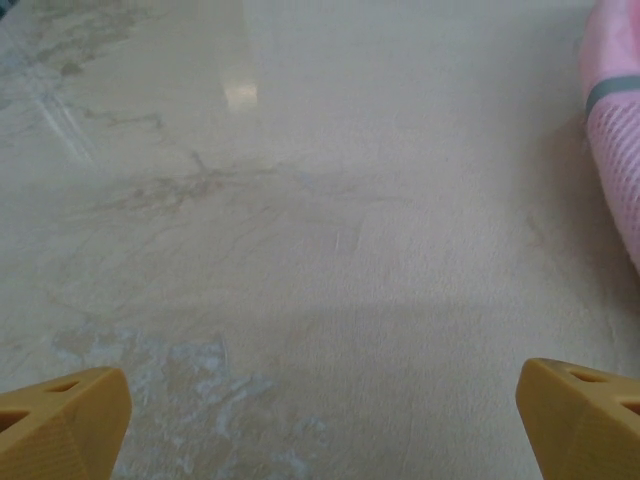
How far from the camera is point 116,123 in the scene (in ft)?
0.782

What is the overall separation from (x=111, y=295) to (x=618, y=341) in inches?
8.16

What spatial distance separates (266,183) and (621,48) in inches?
6.74

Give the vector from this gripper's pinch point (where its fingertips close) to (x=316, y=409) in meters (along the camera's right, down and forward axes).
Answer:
(-0.002, 0.026, 0.047)

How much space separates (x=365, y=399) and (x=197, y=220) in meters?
0.114

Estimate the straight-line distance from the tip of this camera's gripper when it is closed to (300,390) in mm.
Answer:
56

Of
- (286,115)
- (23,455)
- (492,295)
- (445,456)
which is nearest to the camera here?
(23,455)

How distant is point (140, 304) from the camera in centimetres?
16.7

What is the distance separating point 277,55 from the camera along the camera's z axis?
0.274m

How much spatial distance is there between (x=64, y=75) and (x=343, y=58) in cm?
19.5

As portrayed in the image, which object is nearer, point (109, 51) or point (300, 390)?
point (300, 390)

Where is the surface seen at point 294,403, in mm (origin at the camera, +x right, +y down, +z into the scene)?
(-8, 59, 142)

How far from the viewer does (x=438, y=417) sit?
136 mm

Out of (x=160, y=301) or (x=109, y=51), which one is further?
(x=109, y=51)

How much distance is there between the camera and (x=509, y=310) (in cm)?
15.8

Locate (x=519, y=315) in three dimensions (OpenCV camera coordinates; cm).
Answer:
(8.2, 3.0, 15.7)

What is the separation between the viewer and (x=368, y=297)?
0.165 meters

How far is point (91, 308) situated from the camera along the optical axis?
0.167 m

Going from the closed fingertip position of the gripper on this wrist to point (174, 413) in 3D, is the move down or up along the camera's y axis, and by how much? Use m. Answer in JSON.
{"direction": "down", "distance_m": 0.028}

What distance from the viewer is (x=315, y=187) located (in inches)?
7.96

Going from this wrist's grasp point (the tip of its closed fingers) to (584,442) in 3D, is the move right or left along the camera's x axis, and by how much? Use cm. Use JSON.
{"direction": "right", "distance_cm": 4.8}

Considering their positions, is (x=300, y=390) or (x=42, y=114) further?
(x=42, y=114)

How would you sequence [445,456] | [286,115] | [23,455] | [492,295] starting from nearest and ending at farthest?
[23,455] < [445,456] < [492,295] < [286,115]

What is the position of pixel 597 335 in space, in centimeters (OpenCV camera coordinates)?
(10.9, 3.7, 15.1)

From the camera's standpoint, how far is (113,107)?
248 millimetres

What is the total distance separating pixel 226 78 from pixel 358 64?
9.0cm

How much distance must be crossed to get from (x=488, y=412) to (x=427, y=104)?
0.577 ft
